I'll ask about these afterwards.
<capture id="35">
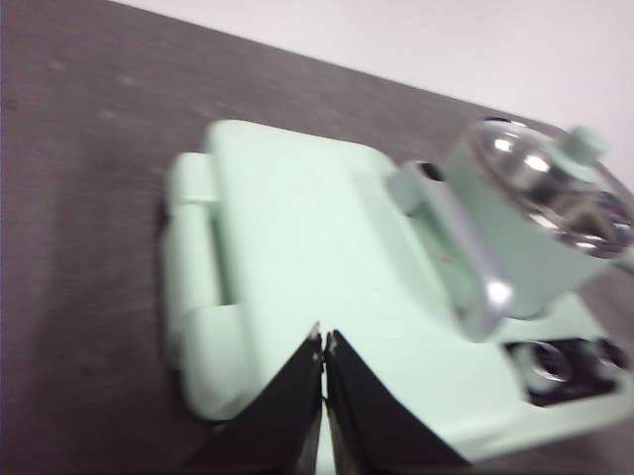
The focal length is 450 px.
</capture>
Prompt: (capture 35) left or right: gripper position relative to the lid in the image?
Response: left

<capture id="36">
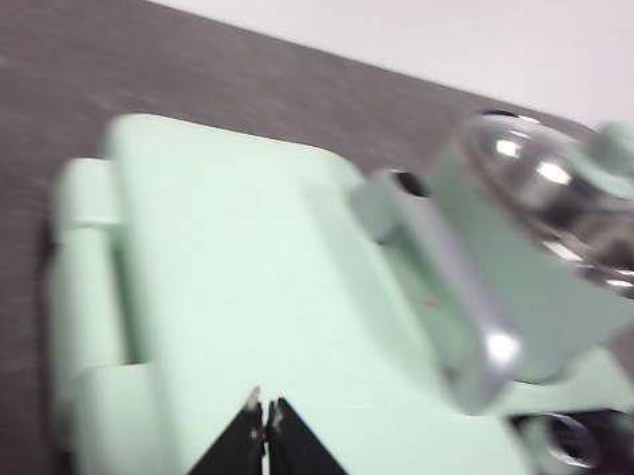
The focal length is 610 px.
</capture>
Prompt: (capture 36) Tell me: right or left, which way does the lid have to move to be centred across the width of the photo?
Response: left

